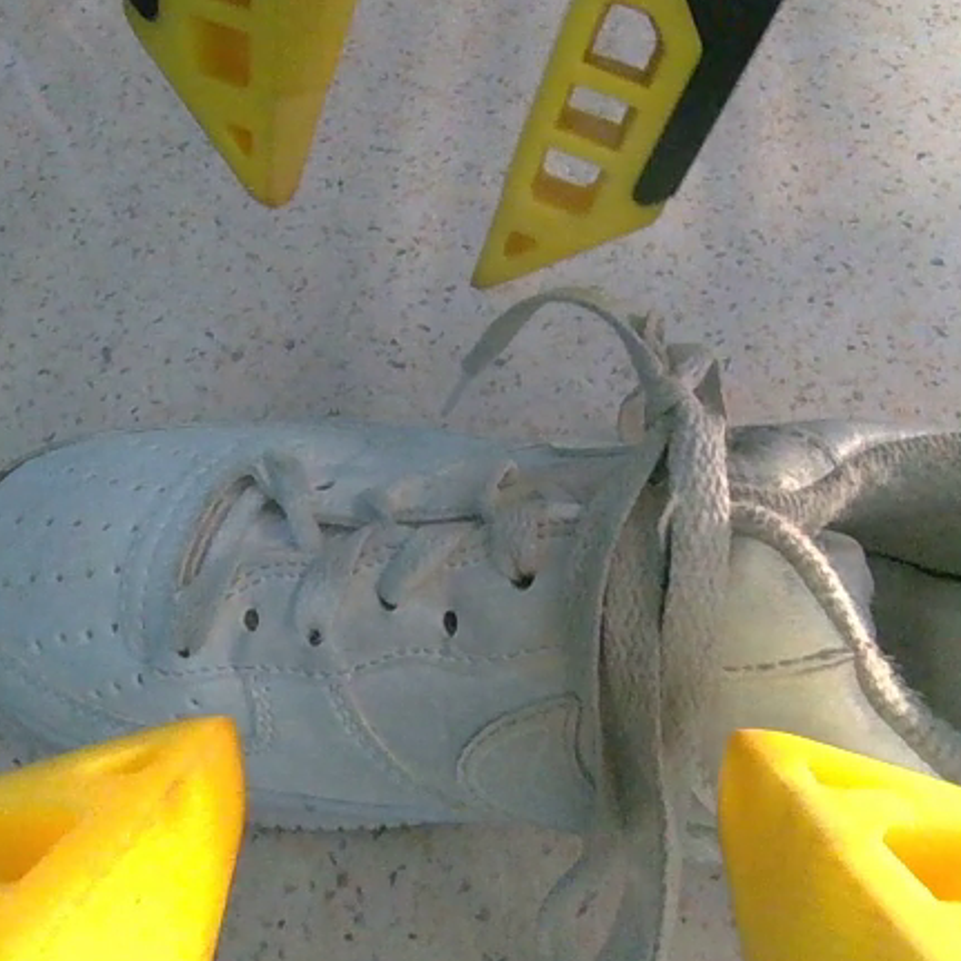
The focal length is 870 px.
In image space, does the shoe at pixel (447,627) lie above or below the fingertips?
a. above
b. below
a

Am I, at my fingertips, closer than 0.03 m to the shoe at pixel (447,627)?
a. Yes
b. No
b

